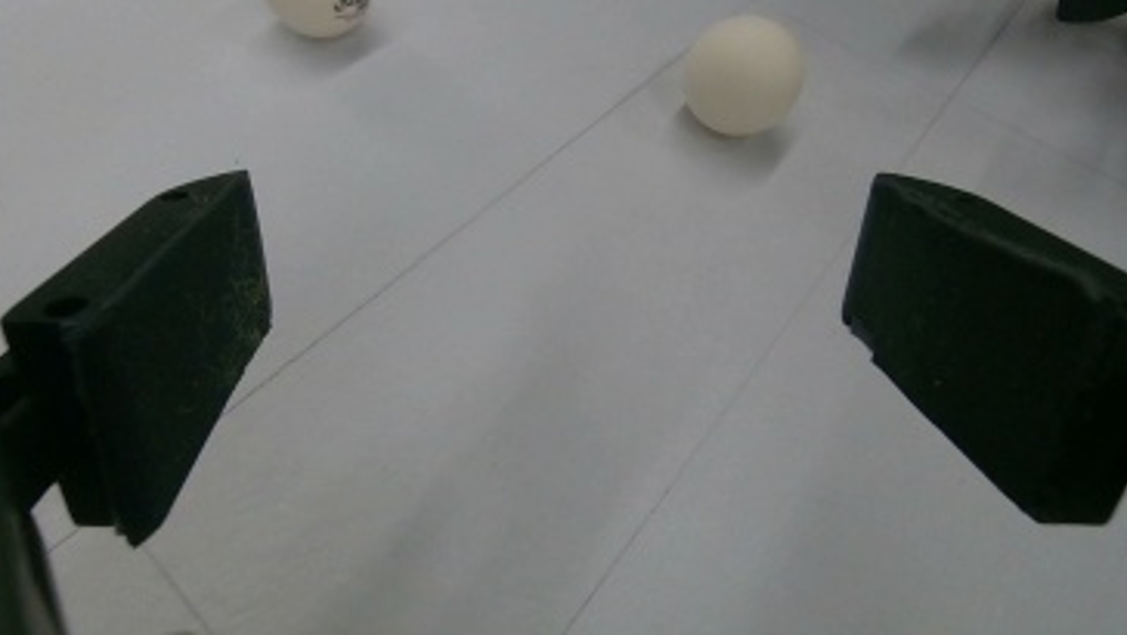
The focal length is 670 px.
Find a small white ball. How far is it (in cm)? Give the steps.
Pixel: (744, 66)
Edges: (685, 75), (803, 75)
Size in the image = 803 − 685 = 118 px
Real size ≈ 3.8 cm
Depth = focal length × real size / size in the image = 670 × 3.8 / 118 = 21.6 cm
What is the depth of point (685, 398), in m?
0.179
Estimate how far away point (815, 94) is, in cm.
26.6
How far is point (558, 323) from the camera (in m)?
0.189
